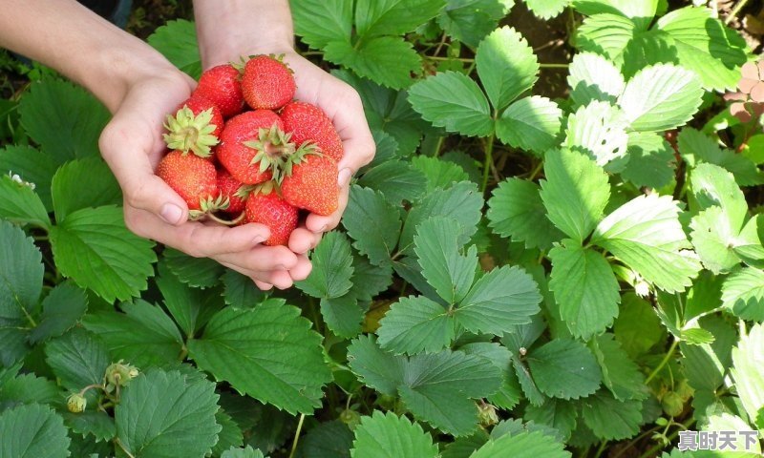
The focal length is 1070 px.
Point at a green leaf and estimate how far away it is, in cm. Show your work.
Pixel: (265, 356)
Endpoints: (205, 329), (328, 381)
Apparent size = sqrt((328 - 205)^2 + (381 - 329)^2) = 134 px
True size ≈ 8.9 cm
Depth = focal length * true size / apparent size = 1070 * 8.9 / 134 = 71.1 cm
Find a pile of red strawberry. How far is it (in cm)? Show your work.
Pixel: (252, 149)
Endpoints: (185, 101), (334, 210)
Apparent size = sqrt((334 - 185)^2 + (210 - 101)^2) = 185 px
True size ≈ 11.8 cm
Depth = focal length * true size / apparent size = 1070 * 11.8 / 185 = 68.2 cm
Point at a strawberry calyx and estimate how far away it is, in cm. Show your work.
Pixel: (191, 132)
Endpoints: (165, 122), (218, 141)
Apparent size = sqrt((218 - 165)^2 + (141 - 122)^2) = 56 px
True size ≈ 3.5 cm
Depth = focal length * true size / apparent size = 1070 * 3.5 / 56 = 66.9 cm
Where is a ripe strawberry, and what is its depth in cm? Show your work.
Pixel: (253, 146)
Endpoints: (233, 176), (275, 114)
Apparent size = sqrt((275 - 233)^2 + (176 - 114)^2) = 75 px
True size ≈ 4.8 cm
Depth = focal length * true size / apparent size = 1070 * 4.8 / 75 = 68.5 cm
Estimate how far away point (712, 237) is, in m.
0.81
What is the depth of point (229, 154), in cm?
67.8
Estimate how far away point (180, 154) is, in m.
0.68
